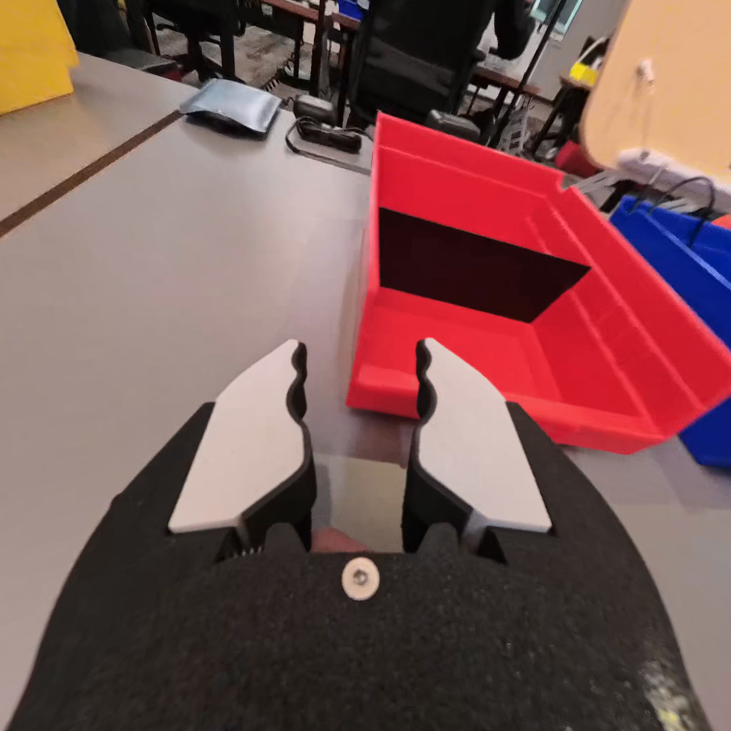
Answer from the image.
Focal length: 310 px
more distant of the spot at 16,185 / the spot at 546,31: the spot at 546,31
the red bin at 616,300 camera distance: 237 mm
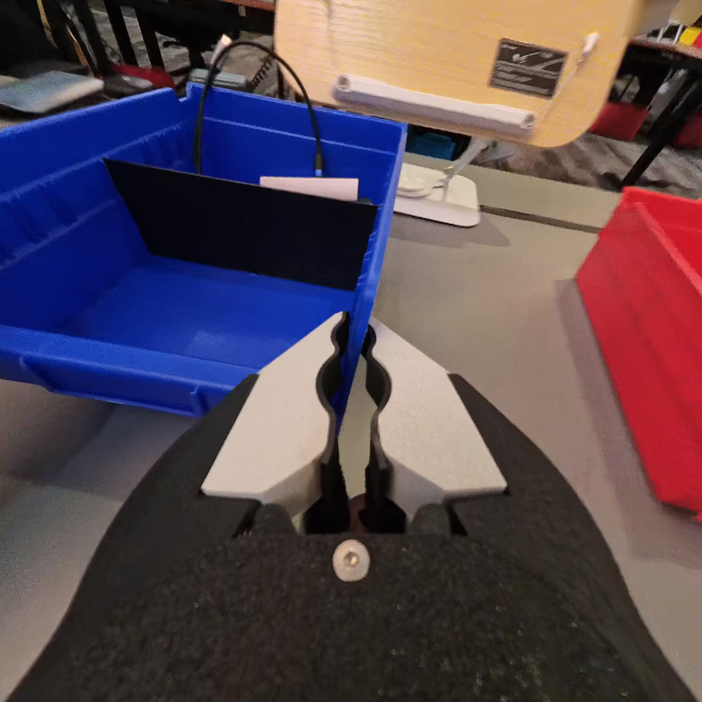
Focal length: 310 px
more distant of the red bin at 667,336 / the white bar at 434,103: the white bar
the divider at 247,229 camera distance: 235 mm
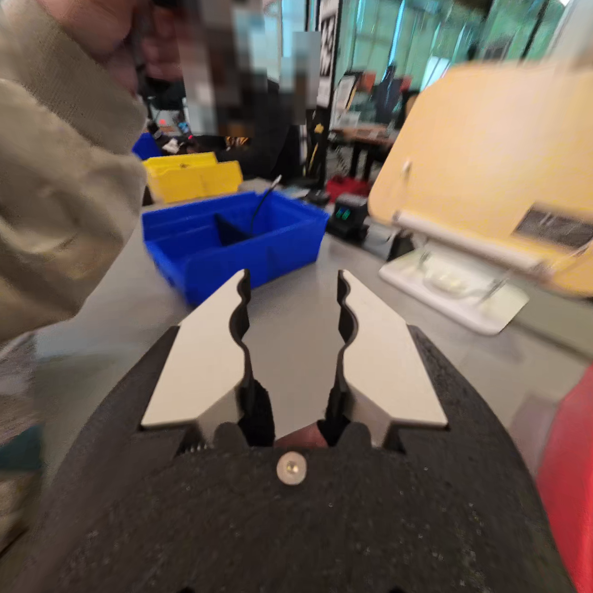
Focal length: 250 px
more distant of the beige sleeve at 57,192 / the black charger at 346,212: the black charger
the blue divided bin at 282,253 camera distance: 448 mm
